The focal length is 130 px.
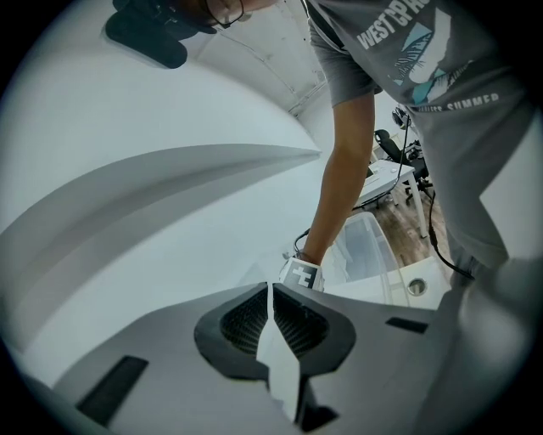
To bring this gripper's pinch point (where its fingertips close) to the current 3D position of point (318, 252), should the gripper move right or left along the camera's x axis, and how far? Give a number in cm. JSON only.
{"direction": "right", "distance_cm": 9.4}

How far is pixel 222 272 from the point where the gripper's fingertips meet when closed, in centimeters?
34.7

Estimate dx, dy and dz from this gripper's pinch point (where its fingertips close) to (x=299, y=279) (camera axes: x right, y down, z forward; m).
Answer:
(0.042, 0.056, 0.106)

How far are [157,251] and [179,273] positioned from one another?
89mm

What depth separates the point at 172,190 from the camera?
37.3cm

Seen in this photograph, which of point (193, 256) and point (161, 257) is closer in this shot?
point (161, 257)

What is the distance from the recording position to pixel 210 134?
0.39 metres

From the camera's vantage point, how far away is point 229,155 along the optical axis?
20.92 inches

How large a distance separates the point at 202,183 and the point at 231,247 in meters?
0.28

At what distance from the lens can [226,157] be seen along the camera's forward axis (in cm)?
53.2

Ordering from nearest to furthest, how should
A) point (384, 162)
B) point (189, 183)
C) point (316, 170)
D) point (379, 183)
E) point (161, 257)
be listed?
point (161, 257) → point (189, 183) → point (379, 183) → point (384, 162) → point (316, 170)

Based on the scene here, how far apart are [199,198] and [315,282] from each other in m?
0.46

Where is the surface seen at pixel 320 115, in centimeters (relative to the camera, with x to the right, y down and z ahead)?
(143.7, -304.0, 303.6)

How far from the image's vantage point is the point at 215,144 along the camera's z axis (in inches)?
15.29

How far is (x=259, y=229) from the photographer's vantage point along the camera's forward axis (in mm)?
580

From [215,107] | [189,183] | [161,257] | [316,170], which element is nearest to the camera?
[161,257]

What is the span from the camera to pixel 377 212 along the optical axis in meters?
1.66

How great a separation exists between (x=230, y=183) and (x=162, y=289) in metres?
0.49

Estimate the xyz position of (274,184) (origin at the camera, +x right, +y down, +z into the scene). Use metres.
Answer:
(0.021, -0.227, 0.849)

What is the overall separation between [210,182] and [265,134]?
20.41 inches

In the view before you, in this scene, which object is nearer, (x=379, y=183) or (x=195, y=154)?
(x=195, y=154)

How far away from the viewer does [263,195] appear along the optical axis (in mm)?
712

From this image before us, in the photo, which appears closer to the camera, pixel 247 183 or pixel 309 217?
pixel 247 183

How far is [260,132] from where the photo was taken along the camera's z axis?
73.0 centimetres

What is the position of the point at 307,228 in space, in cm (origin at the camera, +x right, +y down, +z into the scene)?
(26.3, 7.7, 91.0)

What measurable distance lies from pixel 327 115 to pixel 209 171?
4.14 meters

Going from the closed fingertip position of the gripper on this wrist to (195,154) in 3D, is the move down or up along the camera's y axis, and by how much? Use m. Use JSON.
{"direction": "up", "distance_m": 0.265}
